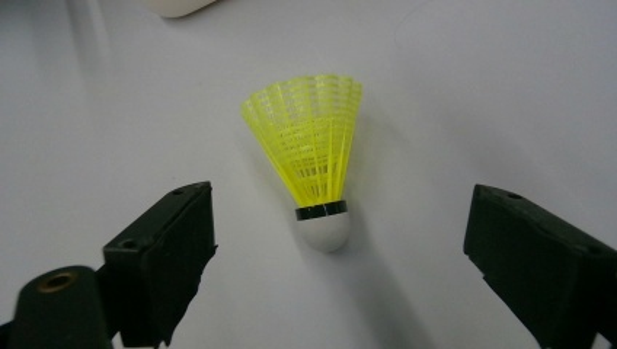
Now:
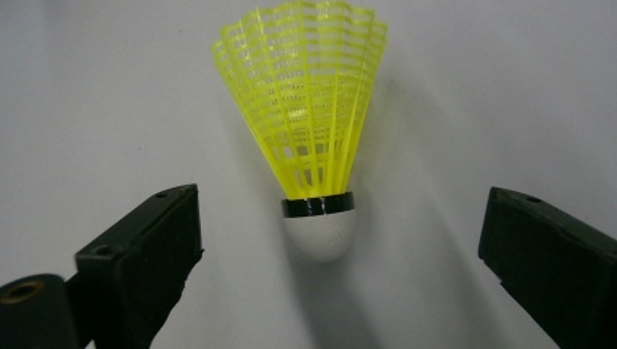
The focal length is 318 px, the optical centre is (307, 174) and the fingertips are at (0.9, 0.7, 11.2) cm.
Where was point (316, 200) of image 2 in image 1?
[320, 206]
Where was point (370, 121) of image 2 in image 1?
[354, 149]
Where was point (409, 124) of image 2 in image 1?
[383, 149]
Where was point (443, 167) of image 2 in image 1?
[410, 179]
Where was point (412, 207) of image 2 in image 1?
[390, 208]
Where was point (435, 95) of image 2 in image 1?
[401, 128]
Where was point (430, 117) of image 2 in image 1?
[398, 143]
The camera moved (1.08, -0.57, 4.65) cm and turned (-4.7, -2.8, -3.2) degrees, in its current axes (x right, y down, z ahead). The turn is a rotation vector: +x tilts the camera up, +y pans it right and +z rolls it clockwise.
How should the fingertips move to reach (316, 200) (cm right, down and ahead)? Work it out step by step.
Same point in image 1: (320, 206)
Lens distortion: small
Corrected for the turn = (320, 206) rotated by (4.7, 2.8, 3.2) degrees = (334, 181)
Parallax in y = 181 - 200 = -19 px
Pixels from centre = 181 - 174 = 7 px
Depth = (focal length * move down - pixels from centre * move ahead) / parallax = (318 * (-0.57) - 7 * 4.65) / (-19) = (-181.26 - 32.55) / (-19) = -213.81 / (-19) = 11.3 cm
Right of the camera = (x - centre x) * depth / focal length = (316 - 307) * 11.3 / 318 = 0.3 cm
Down from the camera = (y - centre y) * depth / focal length = (200 - 174) * 11.3 / 318 = 0.9 cm
Offset = (right, down, depth) - fingertips = (0.3, 0.9, 11.3) - (0.9, 0.7, 11.2) = (-0.6, 0.2, 0.1) cm
Between the fingers? yes
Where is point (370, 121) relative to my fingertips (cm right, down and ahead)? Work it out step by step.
Same point in image 1: (354, 149)
Lens distortion: small
Corrected for the turn = (354, 149) rotated by (4.7, 2.8, 3.2) degrees = (373, 125)
Parallax in y = 125 - 121 = 4 px, too small to triangulate
Estimated depth ≈ 14.0 cm
Right of the camera = (x - centre x) * depth / focal length = (370 - 307) * 14.0 / 318 = 2.8 cm
Down from the camera = (y - centre y) * depth / focal length = (121 - 174) * 14.0 / 318 = -2.3 cm
Offset = (right, down, depth) - fingertips = (2.8, -2.3, 14.0) - (0.9, 0.7, 11.2) = (1.9, -3.0, 2.8) cm
Between the fingers? no
